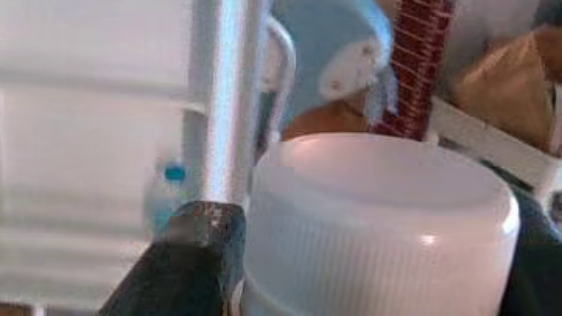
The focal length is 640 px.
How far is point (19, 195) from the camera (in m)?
0.968
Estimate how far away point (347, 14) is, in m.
1.030
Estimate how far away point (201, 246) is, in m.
0.078
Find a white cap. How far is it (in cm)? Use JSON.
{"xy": [382, 237], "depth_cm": 5.9}
